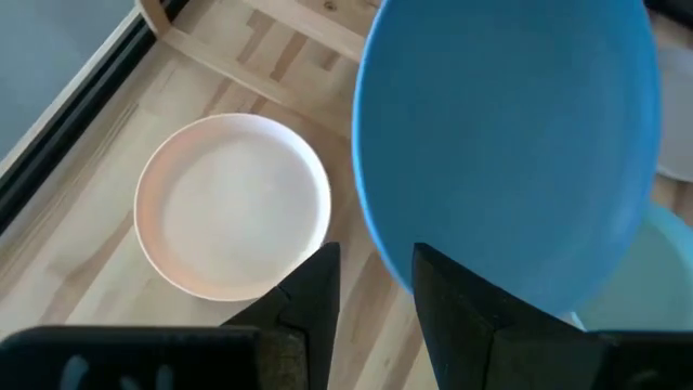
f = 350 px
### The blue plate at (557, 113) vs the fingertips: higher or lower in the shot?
Higher

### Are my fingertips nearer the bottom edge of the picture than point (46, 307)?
No

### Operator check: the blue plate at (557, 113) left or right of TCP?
Right

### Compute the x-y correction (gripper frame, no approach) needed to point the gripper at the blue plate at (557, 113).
Right by 0.109 metres and up by 0.033 metres

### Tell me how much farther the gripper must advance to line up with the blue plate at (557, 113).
0.108 metres

